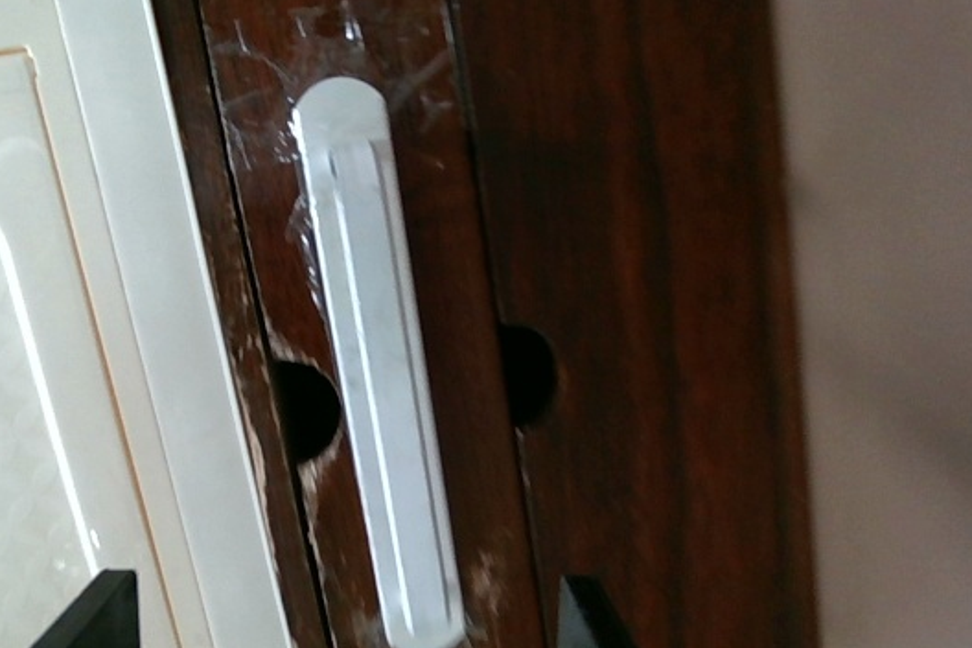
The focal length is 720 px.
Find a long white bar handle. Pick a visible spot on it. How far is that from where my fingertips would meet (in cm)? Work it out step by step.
Where the fingertips would meet: pixel (342, 548), depth ≈ 16.3 cm
Long white bar handle: pixel (339, 116), depth ≈ 23.0 cm
Ahead = object depth - fingertip depth = 23.0 - 16.3 = 6.7 cm
Right of the fingertips ≈ -0.6 cm
Down from the fingertips ≈ -11.8 cm
Straight-line distance = √(ahead² + right² + down²) = √(6.7² + (-0.6)² + (-11.8)²) = 13.6 cm
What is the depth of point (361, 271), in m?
0.228
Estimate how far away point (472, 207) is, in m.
0.248
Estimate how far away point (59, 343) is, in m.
0.238
